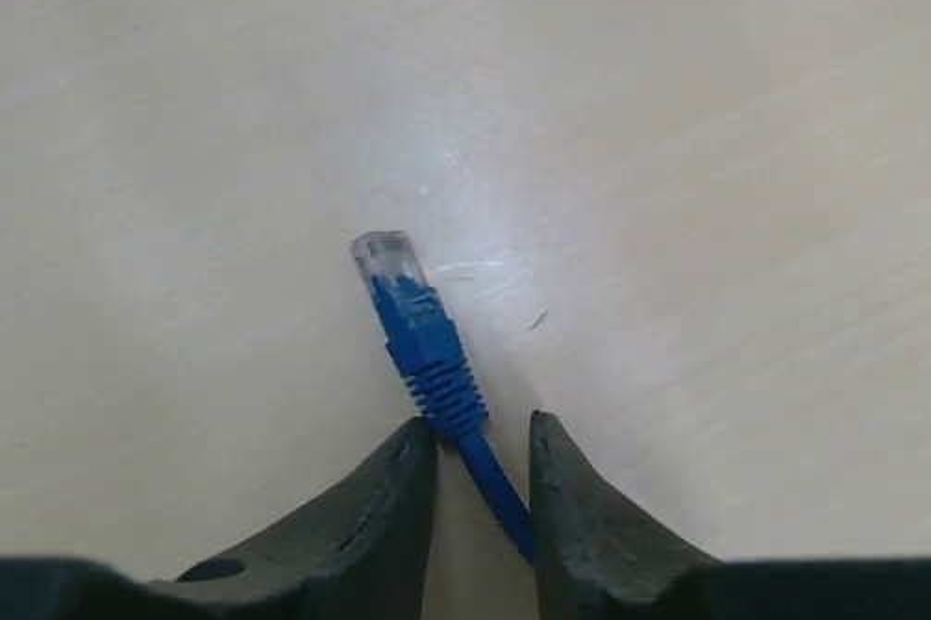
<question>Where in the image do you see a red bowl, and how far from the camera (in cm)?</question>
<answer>I don't see any red bowl in this image.</answer>
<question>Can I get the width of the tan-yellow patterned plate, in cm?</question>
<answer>I can't tell, because I don't see any tan-yellow patterned plate.</answer>
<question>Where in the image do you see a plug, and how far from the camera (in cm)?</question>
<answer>408,317, 13.7 cm</answer>
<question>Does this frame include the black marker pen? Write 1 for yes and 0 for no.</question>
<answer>0</answer>
